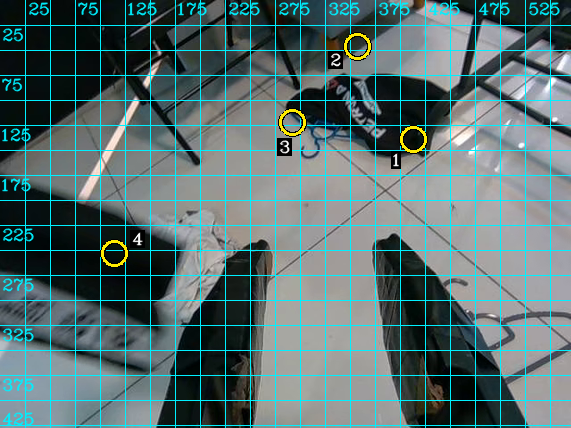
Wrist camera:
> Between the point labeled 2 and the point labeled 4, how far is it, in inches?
44.9 in.
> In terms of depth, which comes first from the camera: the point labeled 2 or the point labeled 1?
The point labeled 1.
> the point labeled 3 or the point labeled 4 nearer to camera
The point labeled 4.
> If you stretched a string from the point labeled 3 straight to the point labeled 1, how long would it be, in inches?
14.2 in.
